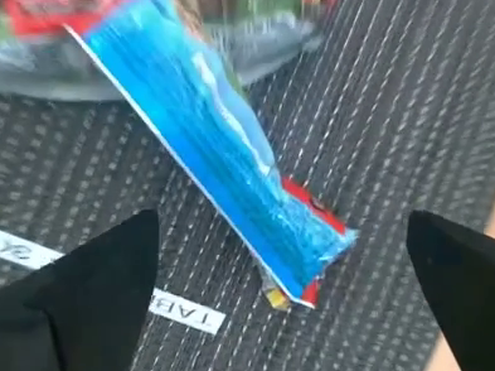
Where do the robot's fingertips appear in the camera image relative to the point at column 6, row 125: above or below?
below

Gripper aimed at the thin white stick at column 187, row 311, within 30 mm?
no

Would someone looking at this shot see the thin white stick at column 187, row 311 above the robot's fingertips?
no

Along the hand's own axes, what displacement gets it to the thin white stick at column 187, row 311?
left: 32 mm; down: 57 mm; forward: 39 mm

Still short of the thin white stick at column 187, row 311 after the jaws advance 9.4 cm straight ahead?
no

